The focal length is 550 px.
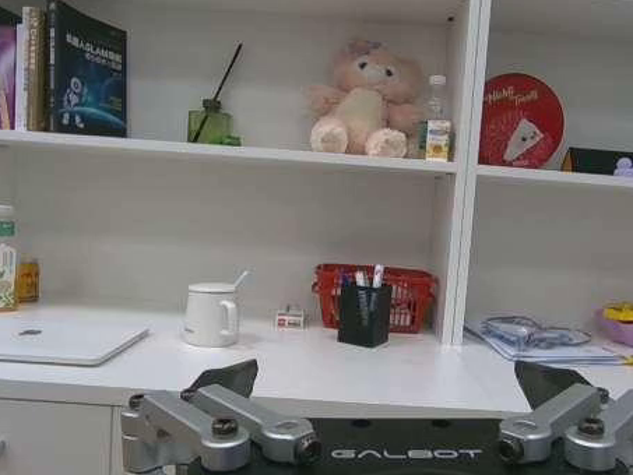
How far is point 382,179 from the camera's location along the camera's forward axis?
1.251 m

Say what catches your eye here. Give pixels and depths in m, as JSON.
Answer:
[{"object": "red basket", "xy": [403, 299], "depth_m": 1.091}, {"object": "white mug", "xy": [211, 315], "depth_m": 0.919}, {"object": "silver laptop", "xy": [25, 338], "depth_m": 0.864}, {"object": "black pen cup", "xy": [365, 312], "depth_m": 0.977}]

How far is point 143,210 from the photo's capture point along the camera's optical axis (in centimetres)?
128.8

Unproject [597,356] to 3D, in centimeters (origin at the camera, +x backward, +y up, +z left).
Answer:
(-94.5, -21.7, -50.9)

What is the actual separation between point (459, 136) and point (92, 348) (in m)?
0.715

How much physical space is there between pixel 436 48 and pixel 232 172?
0.543 m

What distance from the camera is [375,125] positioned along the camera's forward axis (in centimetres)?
112.3

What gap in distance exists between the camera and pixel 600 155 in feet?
3.677

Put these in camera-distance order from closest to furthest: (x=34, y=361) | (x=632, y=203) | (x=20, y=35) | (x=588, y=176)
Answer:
(x=34, y=361)
(x=588, y=176)
(x=20, y=35)
(x=632, y=203)

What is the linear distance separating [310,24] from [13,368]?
2.955 feet

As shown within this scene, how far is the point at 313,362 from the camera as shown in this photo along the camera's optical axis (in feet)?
2.856

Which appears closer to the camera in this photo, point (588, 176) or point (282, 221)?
point (588, 176)

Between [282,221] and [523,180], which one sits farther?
[282,221]

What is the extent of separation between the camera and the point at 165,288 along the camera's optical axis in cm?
129.4

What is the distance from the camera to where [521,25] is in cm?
115.5

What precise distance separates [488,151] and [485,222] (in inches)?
7.25

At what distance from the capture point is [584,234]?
1.226 metres

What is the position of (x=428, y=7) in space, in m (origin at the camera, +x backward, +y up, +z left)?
(-1.119, 0.476, -0.232)
